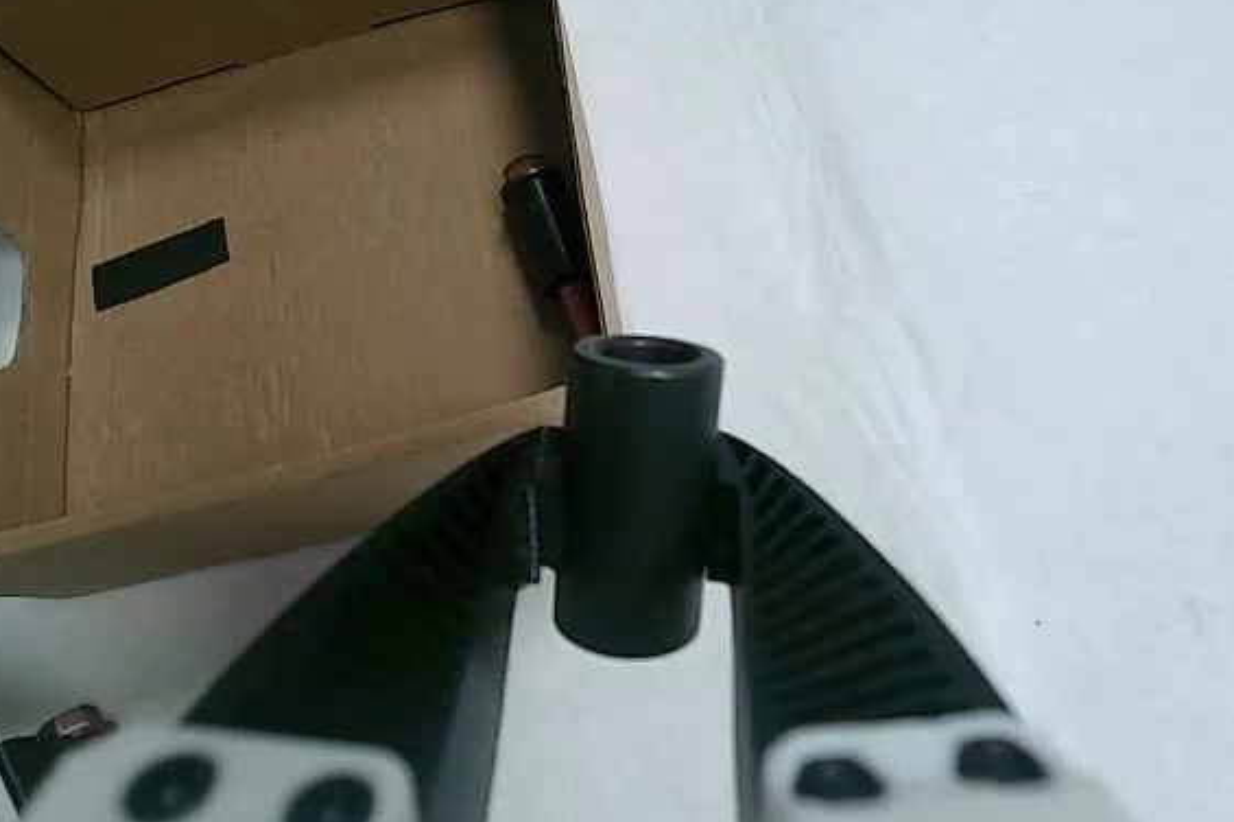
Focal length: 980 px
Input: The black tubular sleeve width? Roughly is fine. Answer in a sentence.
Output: I'd put it at 19 millimeters.
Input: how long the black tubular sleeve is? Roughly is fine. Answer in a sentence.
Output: I'd say 44 millimeters.
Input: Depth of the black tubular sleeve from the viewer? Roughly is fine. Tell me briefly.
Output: About 126 millimeters from the camera.
